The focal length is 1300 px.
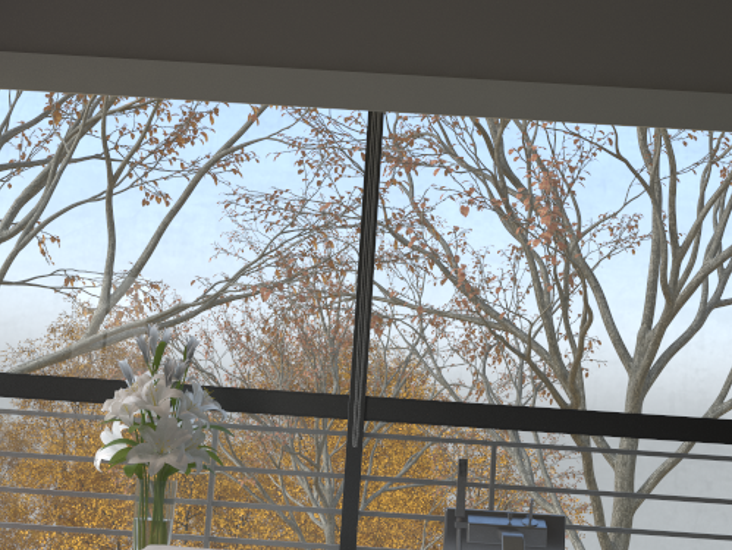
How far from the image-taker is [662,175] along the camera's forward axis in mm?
7037

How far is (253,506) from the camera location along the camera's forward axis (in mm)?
8379

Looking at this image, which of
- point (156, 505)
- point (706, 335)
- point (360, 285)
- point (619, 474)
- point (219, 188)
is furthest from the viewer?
point (619, 474)

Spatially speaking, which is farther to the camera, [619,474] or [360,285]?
[619,474]

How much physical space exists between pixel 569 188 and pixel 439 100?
39.0ft

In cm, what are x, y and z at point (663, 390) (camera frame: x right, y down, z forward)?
(151, 59, 663)

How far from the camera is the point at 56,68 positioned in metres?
5.08

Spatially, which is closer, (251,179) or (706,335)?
(706,335)

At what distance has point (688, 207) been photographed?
22.7 ft

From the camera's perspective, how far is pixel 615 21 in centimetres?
508

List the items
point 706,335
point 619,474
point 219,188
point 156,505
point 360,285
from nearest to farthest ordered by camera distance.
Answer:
1. point 156,505
2. point 360,285
3. point 706,335
4. point 219,188
5. point 619,474

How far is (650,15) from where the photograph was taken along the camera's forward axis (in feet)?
16.7

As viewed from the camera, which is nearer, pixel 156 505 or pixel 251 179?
pixel 156 505

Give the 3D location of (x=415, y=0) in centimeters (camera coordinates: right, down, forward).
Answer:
(20, -108, 510)

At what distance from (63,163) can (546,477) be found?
816 centimetres

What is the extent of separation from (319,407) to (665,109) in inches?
69.2

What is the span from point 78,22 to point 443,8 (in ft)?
4.74

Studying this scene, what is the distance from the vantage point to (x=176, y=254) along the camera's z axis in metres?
7.06

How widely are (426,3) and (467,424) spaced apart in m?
1.65

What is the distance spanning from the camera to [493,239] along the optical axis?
692 cm

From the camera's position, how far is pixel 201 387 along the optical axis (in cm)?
496

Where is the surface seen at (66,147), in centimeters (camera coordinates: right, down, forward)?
(-419, -179, 1816)

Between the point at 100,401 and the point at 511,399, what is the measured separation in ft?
7.93
